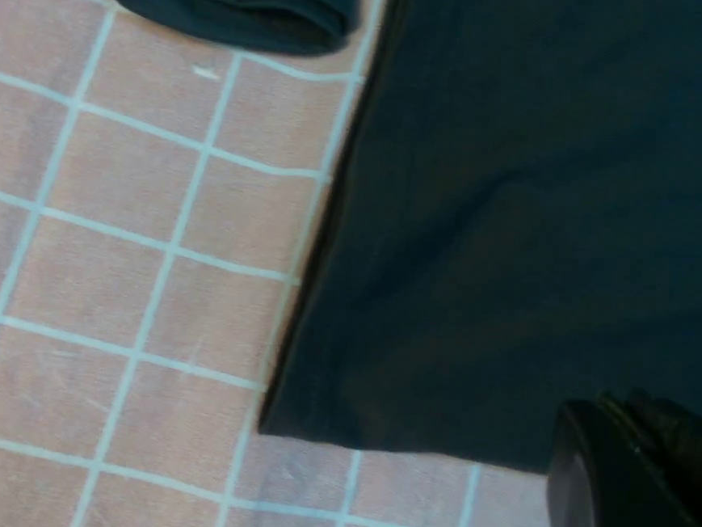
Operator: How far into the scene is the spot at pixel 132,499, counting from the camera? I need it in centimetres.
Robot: Roughly 25.5 centimetres.
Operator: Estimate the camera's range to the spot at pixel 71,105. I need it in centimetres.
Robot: I'd estimate 26.0 centimetres.
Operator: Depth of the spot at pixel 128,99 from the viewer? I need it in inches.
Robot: The spot at pixel 128,99 sits about 10.4 inches away.
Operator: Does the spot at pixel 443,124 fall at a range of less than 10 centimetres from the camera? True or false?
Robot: False
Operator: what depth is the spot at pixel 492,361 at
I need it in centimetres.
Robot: It's roughly 28.9 centimetres from the lens.
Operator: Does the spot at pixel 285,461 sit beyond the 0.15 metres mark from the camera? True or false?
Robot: True
